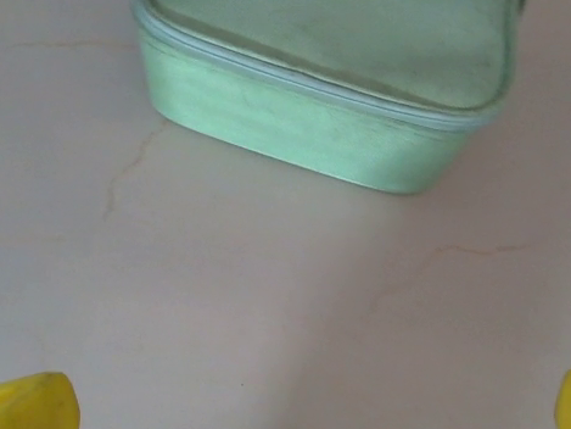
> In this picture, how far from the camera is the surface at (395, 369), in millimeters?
I'd estimate 288 mm.
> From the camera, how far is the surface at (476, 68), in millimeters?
It's about 274 mm away.
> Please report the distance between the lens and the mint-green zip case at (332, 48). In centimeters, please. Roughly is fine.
About 27 cm.
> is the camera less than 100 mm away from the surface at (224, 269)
No
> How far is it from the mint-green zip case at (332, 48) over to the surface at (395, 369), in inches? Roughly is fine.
They're about 8 in apart.
